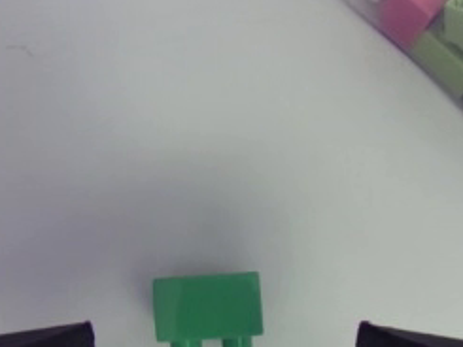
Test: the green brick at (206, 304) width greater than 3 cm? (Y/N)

N.

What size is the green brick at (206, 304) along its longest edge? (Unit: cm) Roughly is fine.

3 cm.

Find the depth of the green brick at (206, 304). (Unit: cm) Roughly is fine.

12 cm.

